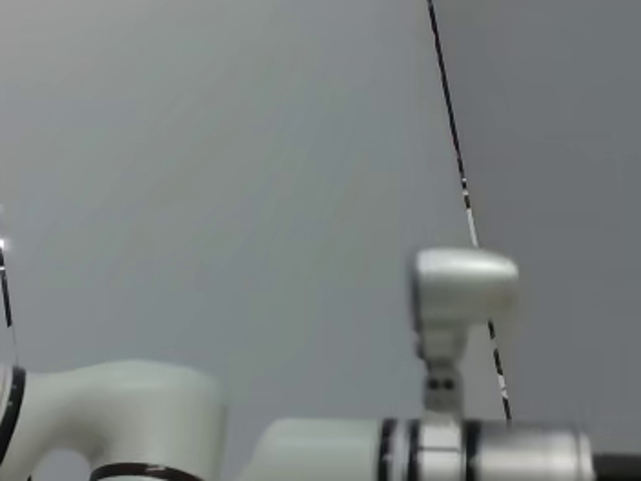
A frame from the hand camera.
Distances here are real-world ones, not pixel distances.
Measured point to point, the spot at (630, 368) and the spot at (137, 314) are 378 mm apart.
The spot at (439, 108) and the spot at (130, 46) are 280 mm apart.
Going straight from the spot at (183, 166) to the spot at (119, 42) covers 116 mm.
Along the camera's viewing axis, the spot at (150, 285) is 885 mm out.
